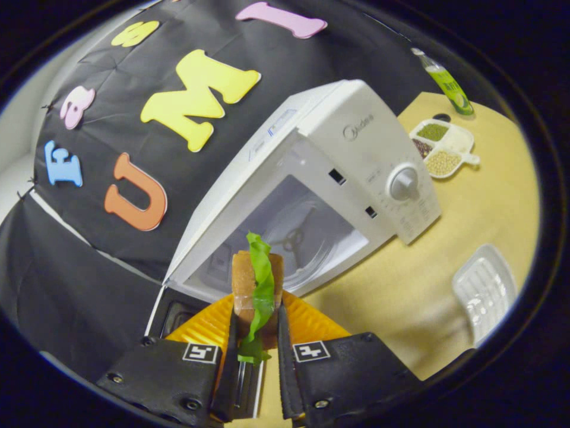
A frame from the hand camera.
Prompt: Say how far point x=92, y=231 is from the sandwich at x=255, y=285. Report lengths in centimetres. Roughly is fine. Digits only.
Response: 102

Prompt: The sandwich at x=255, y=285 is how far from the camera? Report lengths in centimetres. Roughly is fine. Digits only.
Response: 11

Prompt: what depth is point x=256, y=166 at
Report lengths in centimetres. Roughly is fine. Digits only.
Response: 18

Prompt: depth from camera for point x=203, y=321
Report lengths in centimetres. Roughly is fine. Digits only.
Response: 9

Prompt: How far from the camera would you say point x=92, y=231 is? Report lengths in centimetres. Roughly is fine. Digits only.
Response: 56

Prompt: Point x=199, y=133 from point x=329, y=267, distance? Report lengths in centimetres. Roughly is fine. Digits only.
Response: 55

